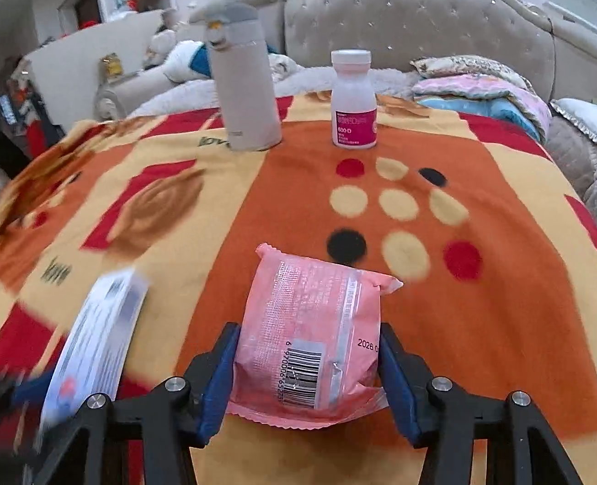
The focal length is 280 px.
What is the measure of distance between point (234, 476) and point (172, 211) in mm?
222

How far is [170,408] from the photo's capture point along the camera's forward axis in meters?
0.061

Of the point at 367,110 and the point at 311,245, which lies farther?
the point at 367,110

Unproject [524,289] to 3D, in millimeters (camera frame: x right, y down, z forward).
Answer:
(143, 27, 135)

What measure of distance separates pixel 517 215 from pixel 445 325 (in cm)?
13.2

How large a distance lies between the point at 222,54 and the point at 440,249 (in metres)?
0.267

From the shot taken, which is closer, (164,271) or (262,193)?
(164,271)

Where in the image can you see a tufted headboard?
(415, 20)

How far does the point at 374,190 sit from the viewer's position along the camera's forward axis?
0.227 meters

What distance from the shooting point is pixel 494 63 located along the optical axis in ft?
2.300

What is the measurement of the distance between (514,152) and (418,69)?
824 mm

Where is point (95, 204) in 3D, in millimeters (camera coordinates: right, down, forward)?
(-258, -53, 290)

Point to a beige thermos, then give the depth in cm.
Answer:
[246,84], 26.0 cm

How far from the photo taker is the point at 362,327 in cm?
10.0

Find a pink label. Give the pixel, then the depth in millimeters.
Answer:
(354,129), 272 millimeters

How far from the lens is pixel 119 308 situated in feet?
0.481

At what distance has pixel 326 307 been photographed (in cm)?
10.8

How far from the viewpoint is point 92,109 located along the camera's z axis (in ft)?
4.019

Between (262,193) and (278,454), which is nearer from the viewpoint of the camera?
(278,454)

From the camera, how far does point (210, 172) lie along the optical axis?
286 mm

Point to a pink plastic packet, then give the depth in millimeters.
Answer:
(310, 336), 99 millimeters
